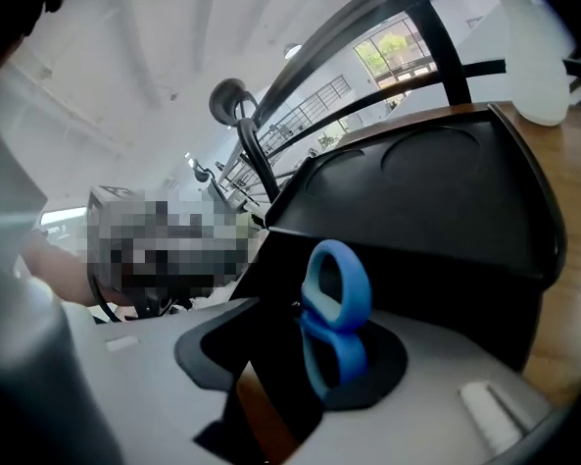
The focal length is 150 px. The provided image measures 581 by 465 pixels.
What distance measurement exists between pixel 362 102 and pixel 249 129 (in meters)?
0.344

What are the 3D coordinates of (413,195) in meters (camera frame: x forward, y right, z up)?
(0.083, 0.085, 0.025)

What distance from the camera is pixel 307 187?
0.192 metres

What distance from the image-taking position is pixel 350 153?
16.2 centimetres

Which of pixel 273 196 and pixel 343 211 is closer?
pixel 343 211

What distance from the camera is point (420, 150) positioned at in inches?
3.62

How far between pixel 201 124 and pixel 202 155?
2.944ft

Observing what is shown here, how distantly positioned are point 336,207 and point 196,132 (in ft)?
16.080

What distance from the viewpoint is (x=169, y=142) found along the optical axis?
2.919 m

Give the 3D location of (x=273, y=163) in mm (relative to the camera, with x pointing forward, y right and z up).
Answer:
(5026, -603, 2486)

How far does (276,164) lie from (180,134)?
318.2cm

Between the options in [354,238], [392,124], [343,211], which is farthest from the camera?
[392,124]

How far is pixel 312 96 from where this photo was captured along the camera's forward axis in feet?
14.537

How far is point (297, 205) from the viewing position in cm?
18.5

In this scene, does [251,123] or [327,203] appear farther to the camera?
[251,123]

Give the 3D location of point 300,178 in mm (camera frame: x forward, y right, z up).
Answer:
(213, 15, 81)

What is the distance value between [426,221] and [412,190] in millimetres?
28

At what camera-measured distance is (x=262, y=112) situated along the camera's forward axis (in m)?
0.510

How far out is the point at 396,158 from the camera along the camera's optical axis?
0.108 m

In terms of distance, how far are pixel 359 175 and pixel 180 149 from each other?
486.8cm

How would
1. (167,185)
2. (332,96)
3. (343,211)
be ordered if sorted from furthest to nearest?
(332,96)
(167,185)
(343,211)

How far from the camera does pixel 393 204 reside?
0.303 ft

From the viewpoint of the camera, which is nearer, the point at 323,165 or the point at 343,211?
the point at 343,211
